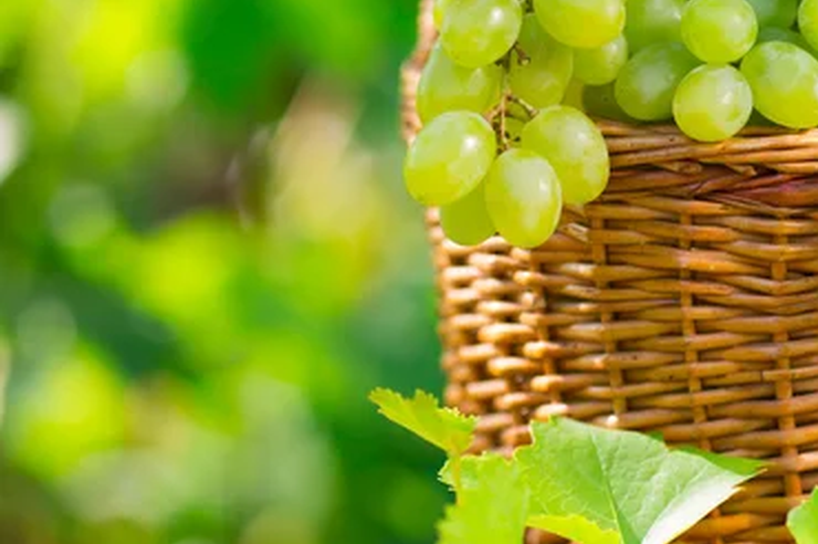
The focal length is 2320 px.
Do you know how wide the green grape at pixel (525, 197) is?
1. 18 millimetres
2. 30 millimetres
1
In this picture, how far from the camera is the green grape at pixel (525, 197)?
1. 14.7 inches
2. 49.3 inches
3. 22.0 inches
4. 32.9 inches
3
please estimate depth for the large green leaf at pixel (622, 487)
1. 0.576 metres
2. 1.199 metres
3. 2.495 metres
1
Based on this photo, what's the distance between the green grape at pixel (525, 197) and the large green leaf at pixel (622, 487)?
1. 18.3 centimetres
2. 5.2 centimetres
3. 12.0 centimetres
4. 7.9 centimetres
4
